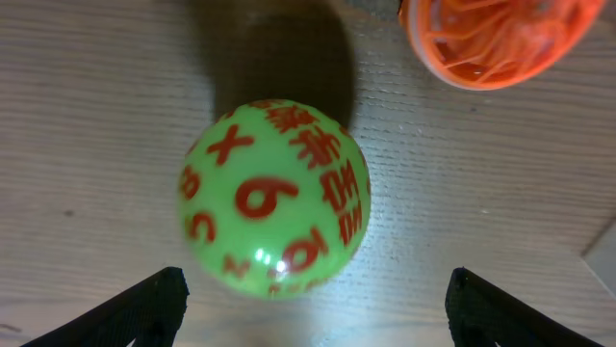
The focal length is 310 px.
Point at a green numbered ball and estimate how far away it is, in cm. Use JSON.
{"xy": [274, 179], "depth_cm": 7.8}
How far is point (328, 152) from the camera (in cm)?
8.5
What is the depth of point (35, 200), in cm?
15.7
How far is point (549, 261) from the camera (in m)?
0.17
